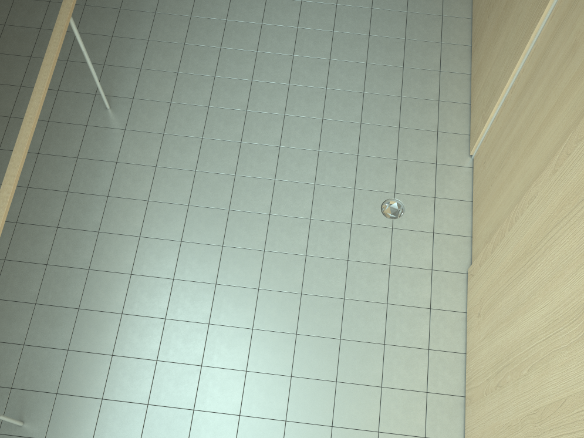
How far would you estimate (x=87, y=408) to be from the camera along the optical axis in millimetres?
3231

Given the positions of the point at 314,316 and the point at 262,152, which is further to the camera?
the point at 262,152

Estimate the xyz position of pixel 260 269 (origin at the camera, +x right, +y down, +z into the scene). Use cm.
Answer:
(-24, 38, 384)

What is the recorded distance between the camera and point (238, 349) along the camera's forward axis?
11.4ft

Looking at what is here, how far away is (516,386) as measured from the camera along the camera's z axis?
2569mm

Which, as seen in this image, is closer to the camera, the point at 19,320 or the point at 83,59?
the point at 19,320

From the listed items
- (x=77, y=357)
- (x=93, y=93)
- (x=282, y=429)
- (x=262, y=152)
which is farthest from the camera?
(x=93, y=93)

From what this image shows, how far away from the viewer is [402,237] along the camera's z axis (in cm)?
401

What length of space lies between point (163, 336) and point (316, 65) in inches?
109

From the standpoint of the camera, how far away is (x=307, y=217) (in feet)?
13.4

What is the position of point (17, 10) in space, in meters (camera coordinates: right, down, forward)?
(-2.46, -1.78, 5.20)

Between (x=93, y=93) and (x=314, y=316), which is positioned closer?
(x=314, y=316)

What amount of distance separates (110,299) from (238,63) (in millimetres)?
2414

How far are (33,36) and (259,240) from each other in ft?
9.34

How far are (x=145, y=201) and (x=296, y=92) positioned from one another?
1618 mm

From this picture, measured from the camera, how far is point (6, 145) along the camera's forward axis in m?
4.41

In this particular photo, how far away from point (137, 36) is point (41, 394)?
3.28 metres

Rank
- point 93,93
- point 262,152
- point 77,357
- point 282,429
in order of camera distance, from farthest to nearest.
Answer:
1. point 93,93
2. point 262,152
3. point 77,357
4. point 282,429

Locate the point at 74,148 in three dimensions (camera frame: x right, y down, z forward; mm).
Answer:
(-1773, -546, 4406)

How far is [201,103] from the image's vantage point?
184 inches

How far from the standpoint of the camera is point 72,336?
11.5 feet

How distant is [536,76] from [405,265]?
55.3 inches

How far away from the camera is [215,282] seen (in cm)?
377
